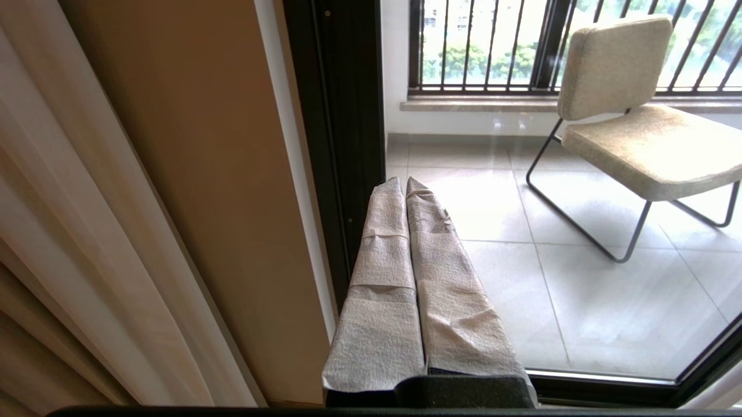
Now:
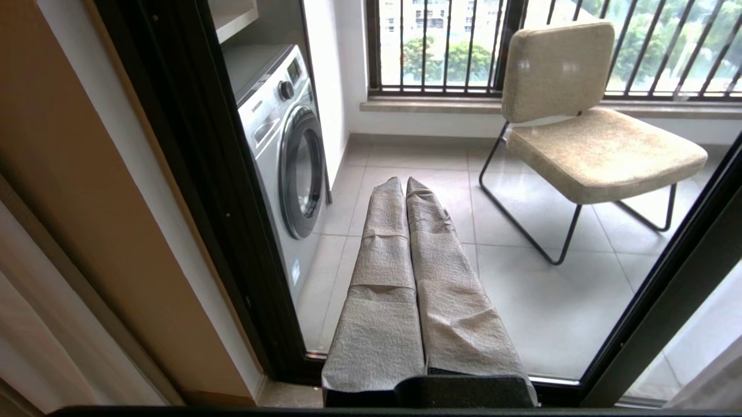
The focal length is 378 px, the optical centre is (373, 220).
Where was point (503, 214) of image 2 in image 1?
[556, 213]
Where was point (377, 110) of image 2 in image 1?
[417, 109]
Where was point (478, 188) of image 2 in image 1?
[526, 187]
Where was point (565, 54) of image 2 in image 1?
[624, 51]
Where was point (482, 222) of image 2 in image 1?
[535, 221]
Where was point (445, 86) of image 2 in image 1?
[486, 84]
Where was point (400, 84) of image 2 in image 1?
[440, 84]
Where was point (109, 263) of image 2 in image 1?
[234, 272]
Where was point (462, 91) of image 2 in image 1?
[503, 89]
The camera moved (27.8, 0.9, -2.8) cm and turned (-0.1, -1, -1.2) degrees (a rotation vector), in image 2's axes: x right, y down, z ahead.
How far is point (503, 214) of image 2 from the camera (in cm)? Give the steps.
Match in image 1: (556, 213)
Lens distortion: small
With the camera's turn undone = (556, 213) rotated by (0.1, 1, 1.2) degrees = (564, 216)
Disparity in x = 564 − 503 = 61 px
Pixels from centre = 564 − 373 = 191 px
Depth = (focal length × move right − pixels from centre × move ahead) ÷ disparity = (378 × 27.8 − 191 × (-2.8)) ÷ 61 = (10508.4 − (-534.8)) ÷ 61 = 11043.2 ÷ 61 = 181.0 cm
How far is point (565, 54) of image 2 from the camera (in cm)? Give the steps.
Match in image 1: (624, 51)
Lens distortion: small
With the camera's turn undone = (624, 51) rotated by (0.1, 1, 1.2) degrees = (637, 54)
Disparity in x = 637 − 565 = 72 px
Pixels from centre = 637 − 373 = 264 px
Depth = (focal length × move right − pixels from centre × move ahead) ÷ disparity = (378 × 27.8 − 264 × (-2.8)) ÷ 72 = (10508.4 − (-739.2)) ÷ 72 = 11247.6 ÷ 72 = 156.2 cm
